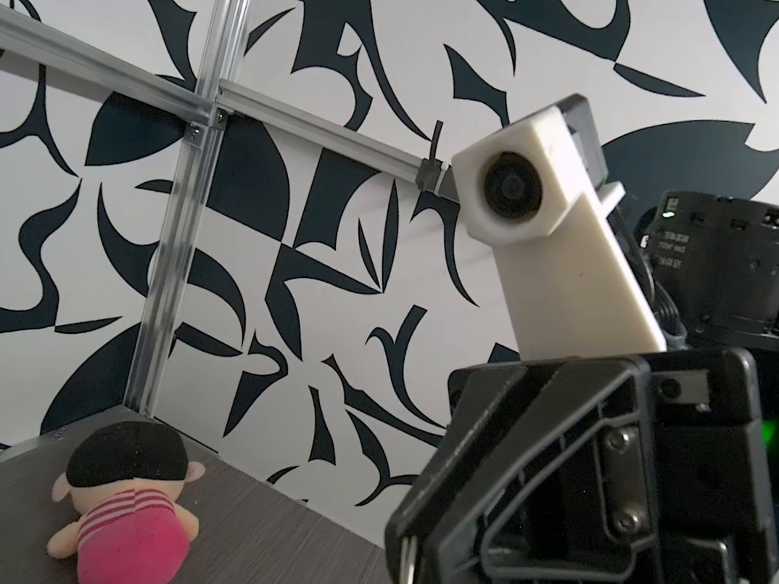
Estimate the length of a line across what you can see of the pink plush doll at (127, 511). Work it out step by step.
Physical span ≈ 16.5 cm
Edges: (81, 444), (173, 578)
Span in the image = √((173 − 81)² + (578 − 444)²) = 163 px
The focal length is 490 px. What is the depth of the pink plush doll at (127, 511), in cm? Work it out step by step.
Distance = focal length × physical span / span in the image = 490 × 16.5 / 163 = 49.6 cm
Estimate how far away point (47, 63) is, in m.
0.45
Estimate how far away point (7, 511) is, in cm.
48.7
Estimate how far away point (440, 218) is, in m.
0.63
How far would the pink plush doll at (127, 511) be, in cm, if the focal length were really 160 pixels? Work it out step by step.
Distance = focal length × physical span / span in the image = 160 × 16.5 / 163 = 16.2 cm
